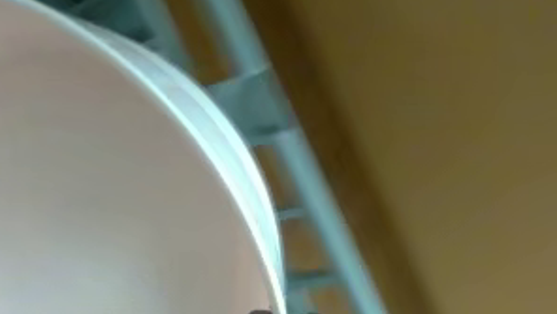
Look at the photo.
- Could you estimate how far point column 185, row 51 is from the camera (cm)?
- It's 29.4 cm away.
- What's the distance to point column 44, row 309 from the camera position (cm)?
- Around 14.5 cm.
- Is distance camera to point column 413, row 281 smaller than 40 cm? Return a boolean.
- false
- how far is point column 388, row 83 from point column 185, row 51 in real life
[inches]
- I'd say 9.2 in.
